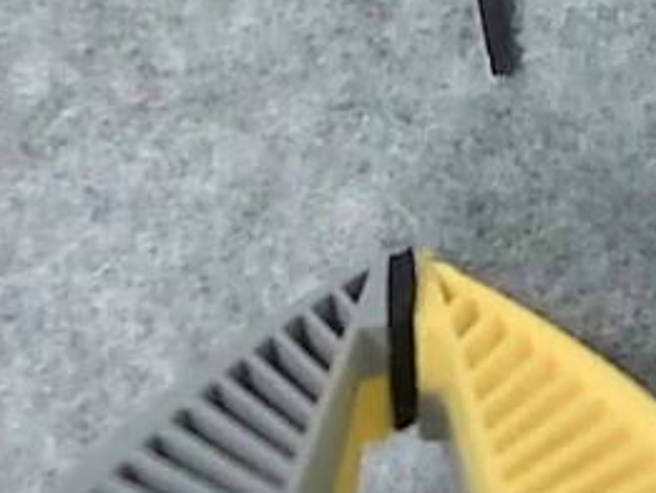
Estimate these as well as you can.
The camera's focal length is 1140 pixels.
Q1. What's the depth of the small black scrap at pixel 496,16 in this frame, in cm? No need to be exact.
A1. Close to 13 cm.

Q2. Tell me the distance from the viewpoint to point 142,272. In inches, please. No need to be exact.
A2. 6 in, roughly.

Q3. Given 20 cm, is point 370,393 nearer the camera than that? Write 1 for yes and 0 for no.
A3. 1

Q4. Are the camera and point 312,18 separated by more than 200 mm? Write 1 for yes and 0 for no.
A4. 0

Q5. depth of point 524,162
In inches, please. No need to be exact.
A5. That's 5 in.

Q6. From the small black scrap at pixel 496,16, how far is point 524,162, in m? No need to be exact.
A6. Estimated: 0.02 m.

